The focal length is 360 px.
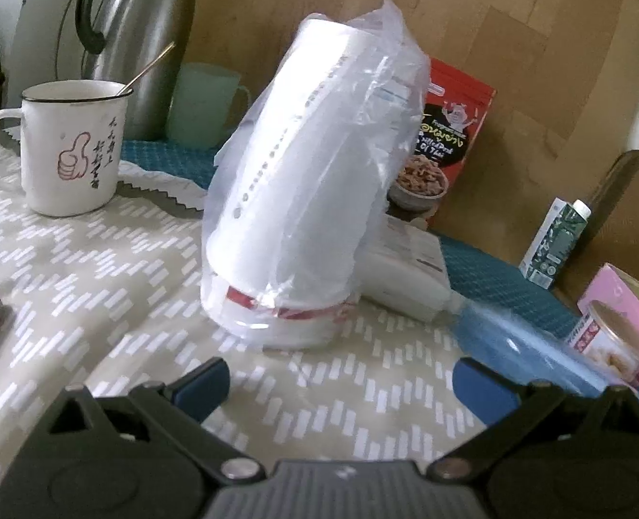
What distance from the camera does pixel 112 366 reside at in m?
0.13

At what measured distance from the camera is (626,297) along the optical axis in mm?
293

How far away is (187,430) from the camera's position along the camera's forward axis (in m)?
0.07

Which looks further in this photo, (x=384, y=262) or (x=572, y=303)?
(x=572, y=303)

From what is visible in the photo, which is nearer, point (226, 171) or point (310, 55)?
point (310, 55)

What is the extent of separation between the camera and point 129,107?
360mm

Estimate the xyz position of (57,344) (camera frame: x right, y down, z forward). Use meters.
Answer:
(-0.117, 0.036, 0.124)

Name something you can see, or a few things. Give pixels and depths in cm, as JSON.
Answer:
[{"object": "bagged cups", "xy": [308, 188], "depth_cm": 14.5}]

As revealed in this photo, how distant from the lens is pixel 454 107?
32.3cm

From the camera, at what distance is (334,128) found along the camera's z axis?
135 millimetres

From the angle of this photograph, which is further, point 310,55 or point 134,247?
point 134,247

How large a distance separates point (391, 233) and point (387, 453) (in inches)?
6.55

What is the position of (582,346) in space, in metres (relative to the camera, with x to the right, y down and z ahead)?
(0.228, 0.074, 0.242)

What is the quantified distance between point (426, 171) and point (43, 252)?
347 mm

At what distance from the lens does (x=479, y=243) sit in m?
0.49

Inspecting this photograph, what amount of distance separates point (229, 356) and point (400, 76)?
148mm

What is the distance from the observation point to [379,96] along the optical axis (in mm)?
132

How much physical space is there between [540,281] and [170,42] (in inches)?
22.37
